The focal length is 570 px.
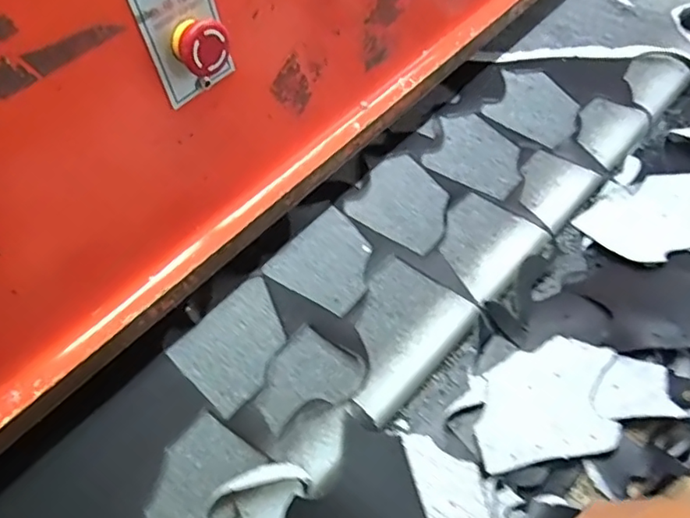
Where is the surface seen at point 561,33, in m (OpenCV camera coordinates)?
(0.290, -0.302, 0.769)

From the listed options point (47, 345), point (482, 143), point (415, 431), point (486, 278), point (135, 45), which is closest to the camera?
point (135, 45)

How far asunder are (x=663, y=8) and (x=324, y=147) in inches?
21.38

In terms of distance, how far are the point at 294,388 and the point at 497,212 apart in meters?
0.274

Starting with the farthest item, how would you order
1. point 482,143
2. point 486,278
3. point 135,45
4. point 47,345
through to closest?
point 482,143 → point 486,278 → point 47,345 → point 135,45

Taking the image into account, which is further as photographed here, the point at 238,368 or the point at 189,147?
the point at 238,368

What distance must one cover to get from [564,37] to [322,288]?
49.6 centimetres

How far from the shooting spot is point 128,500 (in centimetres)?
47.4

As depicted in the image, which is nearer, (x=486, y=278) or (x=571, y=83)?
(x=486, y=278)

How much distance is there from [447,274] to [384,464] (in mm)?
187

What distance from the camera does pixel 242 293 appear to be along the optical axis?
1.819 feet

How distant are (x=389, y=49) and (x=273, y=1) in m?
0.173

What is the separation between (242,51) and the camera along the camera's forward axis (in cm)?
44.6

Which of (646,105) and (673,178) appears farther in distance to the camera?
(646,105)

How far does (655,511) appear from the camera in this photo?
31.6cm

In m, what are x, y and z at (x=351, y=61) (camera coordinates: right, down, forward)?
(0.006, -0.193, 0.559)

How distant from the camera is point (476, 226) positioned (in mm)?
580

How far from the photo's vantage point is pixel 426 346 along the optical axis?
50.2 centimetres

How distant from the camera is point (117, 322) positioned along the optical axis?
0.462 metres

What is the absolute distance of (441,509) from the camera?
1.431 feet

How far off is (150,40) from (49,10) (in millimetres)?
69

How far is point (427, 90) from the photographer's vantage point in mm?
647

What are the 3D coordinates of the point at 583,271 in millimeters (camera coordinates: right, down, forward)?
(237, 12, 571)
